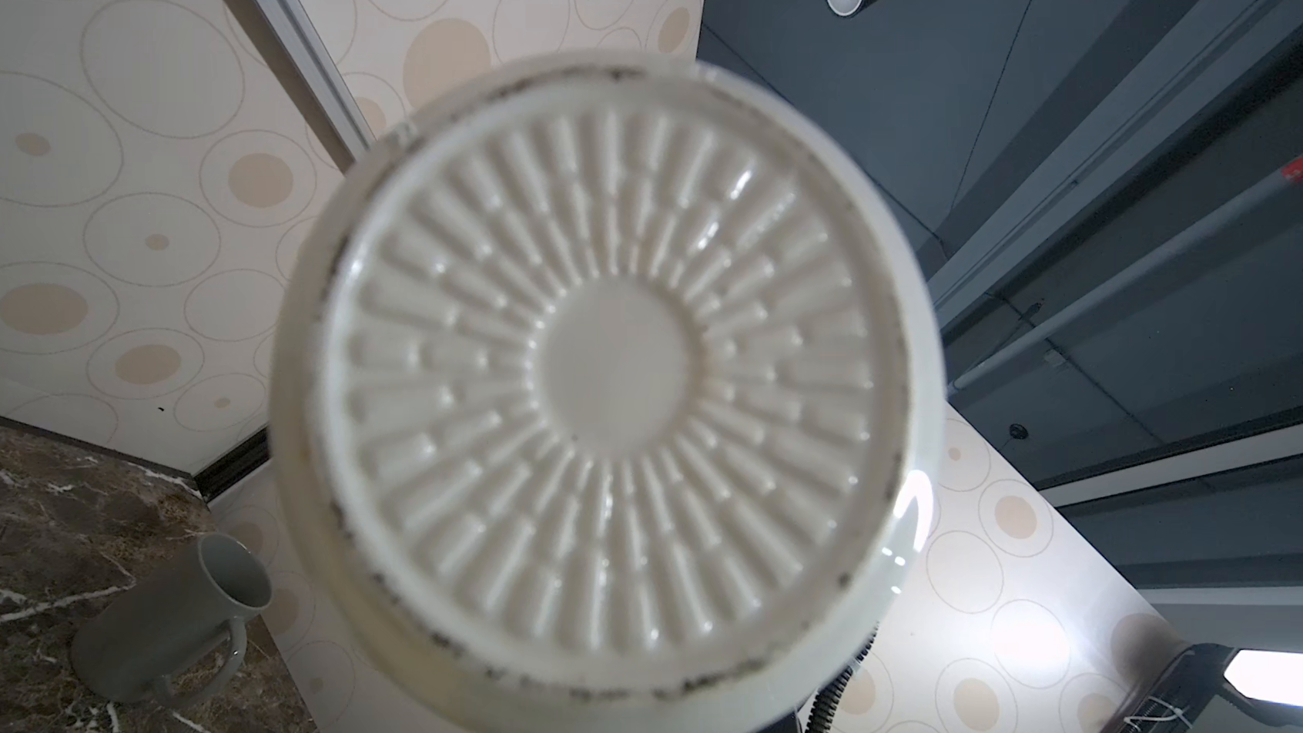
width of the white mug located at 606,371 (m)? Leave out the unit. 0.084
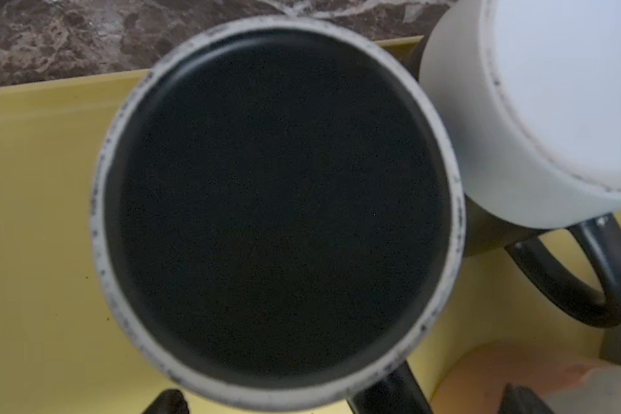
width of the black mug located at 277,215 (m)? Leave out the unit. 0.075
